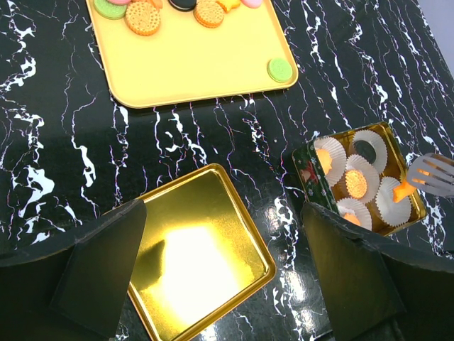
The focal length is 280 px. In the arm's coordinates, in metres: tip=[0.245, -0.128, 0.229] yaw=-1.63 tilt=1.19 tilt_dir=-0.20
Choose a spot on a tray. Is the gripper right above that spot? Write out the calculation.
Tray: pixel (203, 259)
Spot straight below the gripper: (168, 236)
Gap right in the picture ≈ 0.047 m
Gap up in the picture ≈ -0.027 m
Picture right, in the arm's axes = (cos(yaw), sin(yaw)) = (cos(-1.63), sin(-1.63)) = (-0.059, -0.998)
Picture up, in the arm's axes = (-sin(yaw), cos(yaw)) = (0.998, -0.059)
Move = gap right × picture right + gap up × picture up = 0.047 × (-0.059, -0.998) + (-0.027) × (0.998, -0.059) = (-0.030, -0.045) m
New position = tip + move = (0.245, -0.128) + (-0.030, -0.045) = (0.215, -0.173) m
Length of the move = √((-0.030)² + (-0.045)²) = 0.054 m
Lined up (within 0.02 m)? 0.054 ≥ 0.02, so no
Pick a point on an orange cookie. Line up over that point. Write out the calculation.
Orange cookie: pixel (142, 17)
Spot straight below the gripper: (168, 236)
Gap right in the picture ≈ -0.063 m
Gap up in the picture ≈ 0.307 m
Picture right, in the arm's axes = (cos(yaw), sin(yaw)) = (cos(-1.63), sin(-1.63)) = (-0.059, -0.998)
Picture up, in the arm's axes = (-sin(yaw), cos(yaw)) = (0.998, -0.059)
Move = gap right × picture right + gap up × picture up = -0.063 × (-0.059, -0.998) + 0.307 × (0.998, -0.059) = (0.310, 0.045) m
New position = tip + move = (0.245, -0.128) + (0.310, 0.045) = (0.555, -0.083) m
Length of the move = √(0.310² + 0.045²) = 0.313 m
Lined up before the move (within 0.02 m)? 0.313 ≥ 0.02, so no
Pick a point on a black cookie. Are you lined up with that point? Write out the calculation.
Black cookie: pixel (364, 149)
Spot straight below the gripper: (168, 236)
Gap right in the picture ≈ 0.317 m
Gap up in the picture ≈ 0.155 m
Picture right, in the arm's axes = (cos(yaw), sin(yaw)) = (cos(-1.63), sin(-1.63)) = (-0.059, -0.998)
Picture up, in the arm's axes = (-sin(yaw), cos(yaw)) = (0.998, -0.059)
Move = gap right × picture right + gap up × picture up = 0.317 × (-0.059, -0.998) + 0.155 × (0.998, -0.059) = (0.136, -0.326) m
New position = tip + move = (0.245, -0.128) + (0.136, -0.326) = (0.381, -0.454) m
Length of the move = √(0.136² + (-0.326)²) = 0.353 m
Lined up (within 0.02 m)? 0.353 ≥ 0.02, so no
